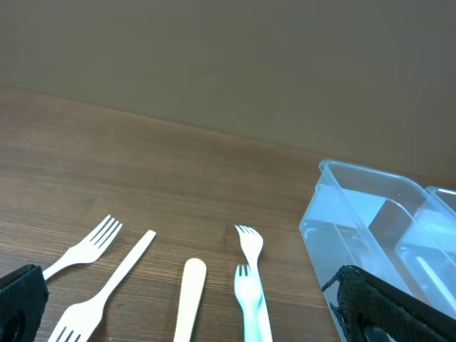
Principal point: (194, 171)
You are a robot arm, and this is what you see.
Q1. Along the camera's axes (x right, y down, z forward), how many centimeters is the long white handle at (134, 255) from the gripper's fingertips in x, in y, and in z? Make each value positive if it lies on that axis's positive side of the fingertips.
A1. (-5.9, 5.1, 21.7)

